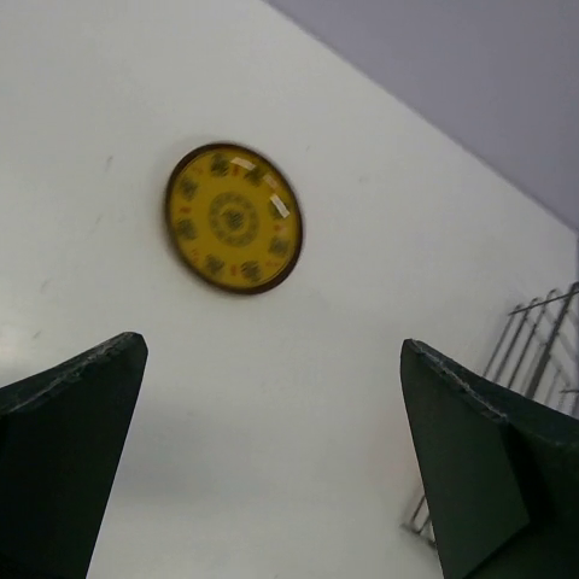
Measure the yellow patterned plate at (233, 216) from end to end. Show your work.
Actual size ≈ 14.5 cm
Opposite edges: (234, 144), (234, 292)
Size in pixels = 292 - 144 = 148 px
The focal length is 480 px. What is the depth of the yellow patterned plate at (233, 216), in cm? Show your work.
Depth = focal length × actual size / size in pixels = 480 × 14.5 / 148 = 47.0 cm
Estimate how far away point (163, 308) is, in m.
0.414
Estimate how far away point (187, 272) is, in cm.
43.1
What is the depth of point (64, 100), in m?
0.391
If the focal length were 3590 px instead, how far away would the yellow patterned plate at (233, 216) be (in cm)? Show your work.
Depth = focal length × actual size / size in pixels = 3590 × 14.5 / 148 = 351.7 cm
